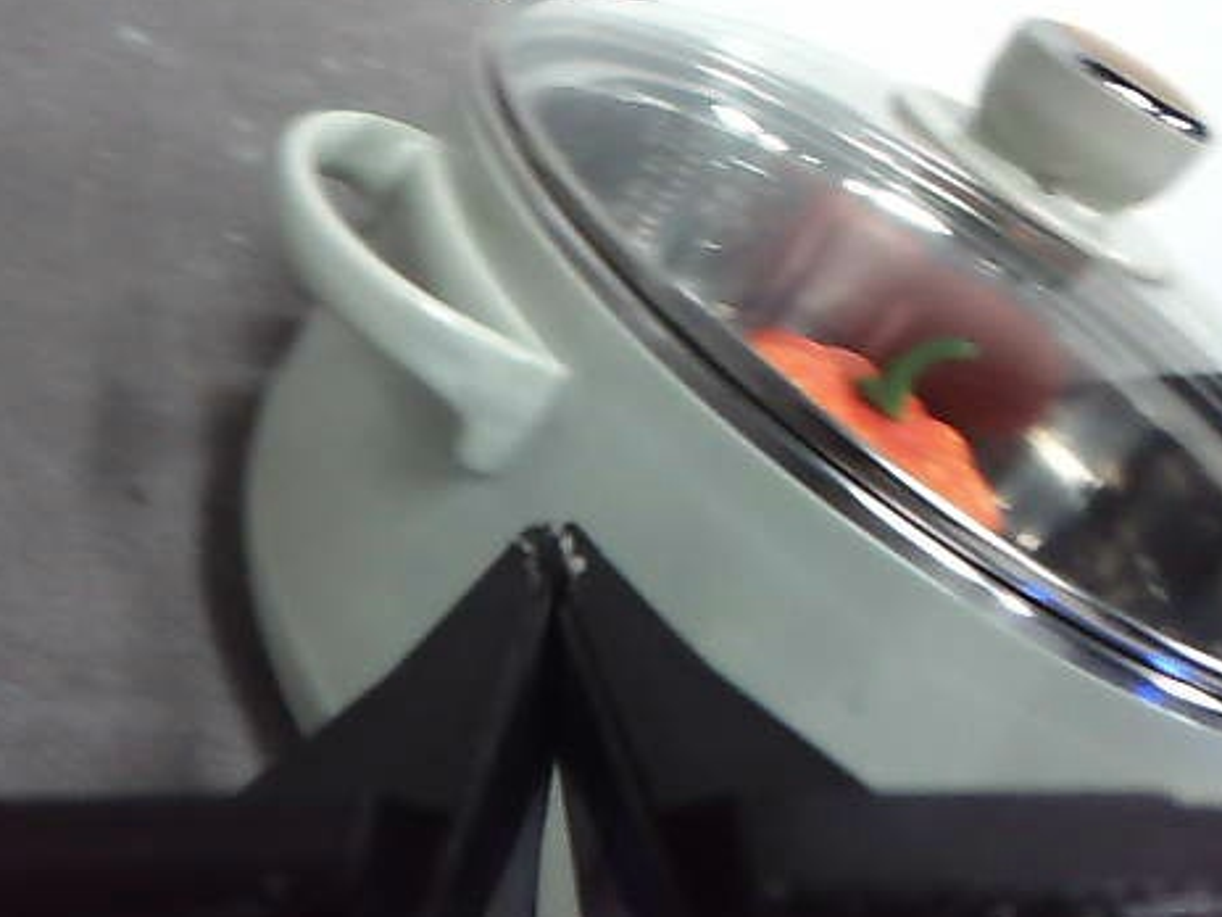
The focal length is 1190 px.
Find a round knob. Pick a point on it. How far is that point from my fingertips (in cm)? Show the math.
Where the fingertips would meet: pixel (551, 565), depth ≈ 13.3 cm
Round knob: pixel (1078, 111), depth ≈ 23.5 cm
Ahead = object depth − fingertip depth = 23.5 − 13.3 = 10.2 cm
Right of the fingertips ≈ 10.3 cm
Down from the fingertips ≈ -6.8 cm
Total distance = √(ahead² + right² + down²) = √(10.2² + 10.3² + (-6.8)²) = 16.0 cm
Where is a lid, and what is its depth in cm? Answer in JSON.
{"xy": [938, 322], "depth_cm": 31.6}
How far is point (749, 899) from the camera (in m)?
0.05
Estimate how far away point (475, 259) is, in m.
0.21
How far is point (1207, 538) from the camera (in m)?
0.30
